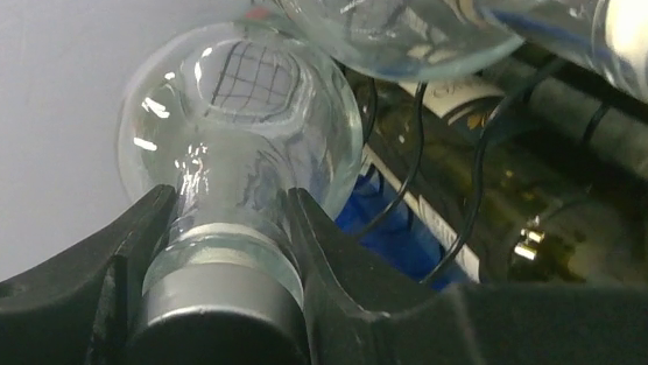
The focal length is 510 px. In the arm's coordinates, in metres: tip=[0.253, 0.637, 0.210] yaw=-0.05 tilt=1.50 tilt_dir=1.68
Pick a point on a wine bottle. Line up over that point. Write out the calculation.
Wine bottle: at (241, 123)
Spot straight below the gripper: (516, 244)
Offset right in the image ~ 0.001 m
Offset up in the image ~ 0.025 m
Image right, in the arm's axes = (cos(yaw), sin(yaw)) = (cos(-0.05), sin(-0.05)) = (0.999, -0.050)
Image up, in the arm's axes = (-sin(yaw), cos(yaw)) = (0.050, 0.999)
Move = offset right * image right + offset up * image up = 0.001 * (0.999, -0.050) + 0.025 * (0.050, 0.999) = (0.002, 0.025) m
New position = tip + move = (0.253, 0.637) + (0.002, 0.025) = (0.255, 0.662) m
Distance to move = sqrt(0.002**2 + 0.025**2) = 0.025 m
Already lined up (within 0.02 m)? 0.025 >= 0.02, so no
